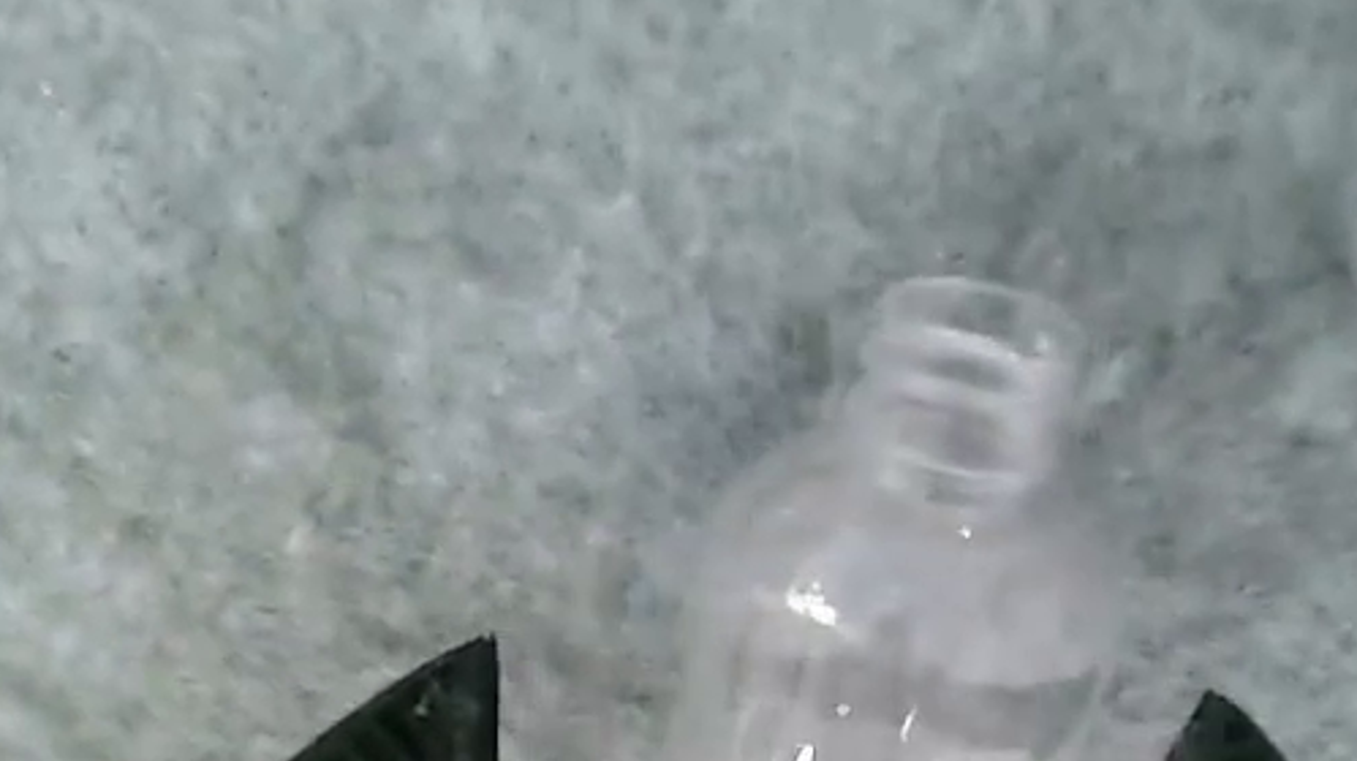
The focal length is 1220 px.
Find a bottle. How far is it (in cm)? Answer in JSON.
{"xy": [904, 610], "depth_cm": 13.6}
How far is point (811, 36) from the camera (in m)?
0.119
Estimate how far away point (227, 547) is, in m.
0.158
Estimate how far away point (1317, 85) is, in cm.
11.5
